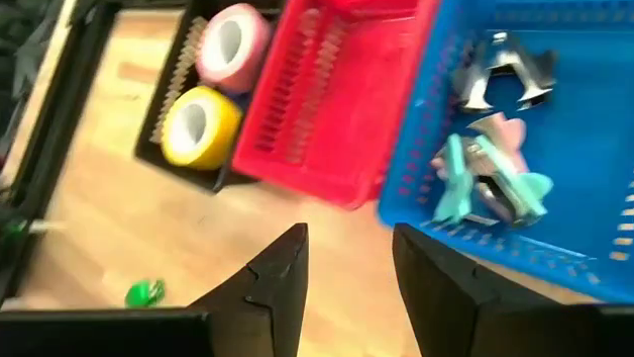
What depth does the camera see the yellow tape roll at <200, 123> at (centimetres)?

~26.8 centimeters

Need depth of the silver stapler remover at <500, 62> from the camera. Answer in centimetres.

~18.5 centimeters

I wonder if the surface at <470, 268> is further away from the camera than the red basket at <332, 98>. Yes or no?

no

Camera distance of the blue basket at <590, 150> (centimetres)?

~16.7 centimeters

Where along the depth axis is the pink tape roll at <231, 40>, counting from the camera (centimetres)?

~26.2 centimeters

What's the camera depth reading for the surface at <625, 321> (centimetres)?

~3.5 centimeters

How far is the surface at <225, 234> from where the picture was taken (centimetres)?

~28.5 centimeters

